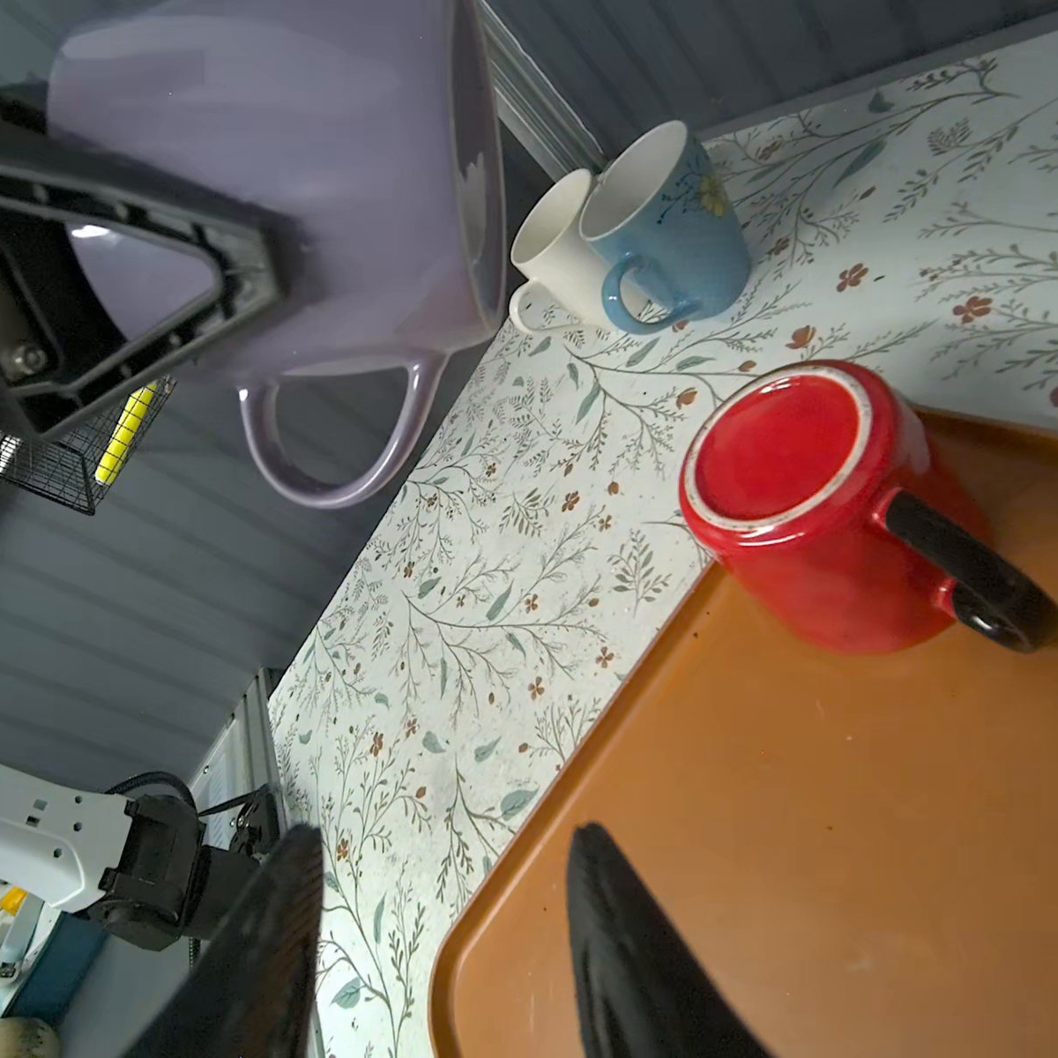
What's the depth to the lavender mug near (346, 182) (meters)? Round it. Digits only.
0.12
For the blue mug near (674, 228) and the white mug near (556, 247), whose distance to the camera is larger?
white mug
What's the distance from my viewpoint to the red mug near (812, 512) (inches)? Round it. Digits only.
8
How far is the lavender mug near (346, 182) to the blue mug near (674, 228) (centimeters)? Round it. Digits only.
31
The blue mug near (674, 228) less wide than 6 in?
yes
